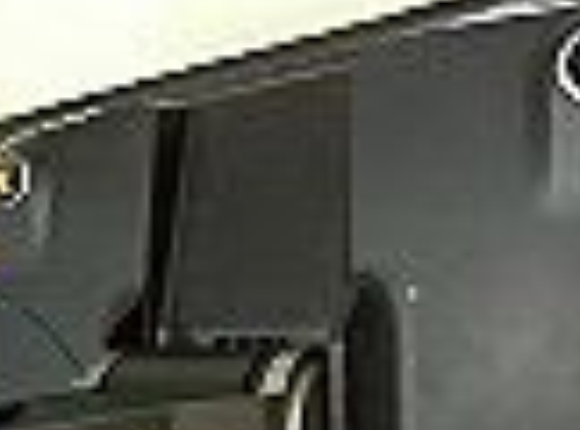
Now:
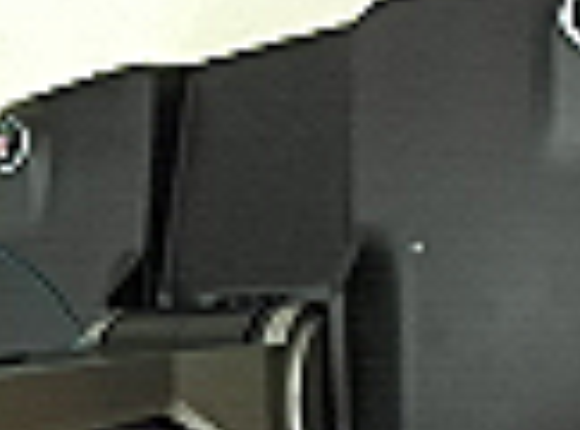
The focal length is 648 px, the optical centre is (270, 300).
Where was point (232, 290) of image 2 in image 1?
[232, 331]
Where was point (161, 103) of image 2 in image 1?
[161, 143]
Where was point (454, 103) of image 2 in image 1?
[452, 151]
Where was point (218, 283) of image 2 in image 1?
[218, 320]
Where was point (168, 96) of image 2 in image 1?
[168, 137]
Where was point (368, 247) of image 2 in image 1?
[367, 291]
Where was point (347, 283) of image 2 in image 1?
[346, 327]
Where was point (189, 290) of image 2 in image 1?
[189, 326]
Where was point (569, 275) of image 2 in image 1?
[566, 324]
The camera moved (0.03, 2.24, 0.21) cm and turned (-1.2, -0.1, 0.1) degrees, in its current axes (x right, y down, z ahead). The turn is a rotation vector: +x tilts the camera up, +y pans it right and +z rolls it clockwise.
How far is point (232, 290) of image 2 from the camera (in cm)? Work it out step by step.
In image 1: (232, 331)
Lens distortion: small
With the camera's turn undone = (232, 331) rotated by (1.2, 0.1, -0.1) degrees = (233, 317)
Shift in y = 317 - 290 = 27 px
Pixels from centre = 317 - 300 = 17 px
Depth = (focal length * move down - pixels from centre * move ahead) / shift = (648 * 2.24 - 17 * 0.21) / 27 = (1451.52 - 3.57) / 27 = 1447.95 / 27 = 53.6 cm
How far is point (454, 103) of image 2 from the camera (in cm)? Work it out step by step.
In image 1: (452, 151)
Lens distortion: small
With the camera's turn undone = (452, 151) rotated by (1.2, 0.1, -0.1) degrees = (454, 136)
Shift in y = 136 - 103 = 33 px
Pixels from centre = 136 - 300 = -164 px
Depth = (focal length * move down - pixels from centre * move ahead) / shift = (648 * 2.24 - (-164) * 0.21) / 33 = (1451.52 - (-34.44)) / 33 = 1485.96 / 33 = 45.0 cm
